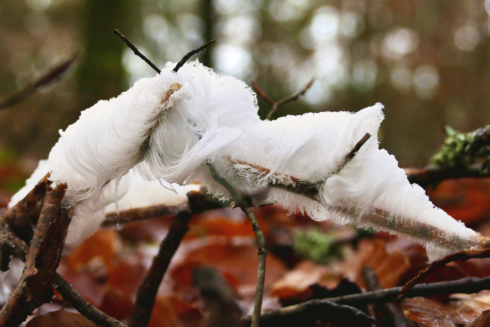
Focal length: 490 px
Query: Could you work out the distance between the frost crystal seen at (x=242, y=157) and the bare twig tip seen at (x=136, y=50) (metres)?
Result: About 0.053 m
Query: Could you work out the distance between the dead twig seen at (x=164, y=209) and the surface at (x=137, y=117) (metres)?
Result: About 0.086 m
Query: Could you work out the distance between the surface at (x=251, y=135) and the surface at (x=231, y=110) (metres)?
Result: About 0.014 m
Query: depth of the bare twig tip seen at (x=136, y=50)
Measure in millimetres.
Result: About 173 mm
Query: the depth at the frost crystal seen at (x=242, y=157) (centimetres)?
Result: About 17.1 cm
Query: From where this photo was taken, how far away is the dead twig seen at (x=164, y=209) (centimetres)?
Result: About 24.6 cm
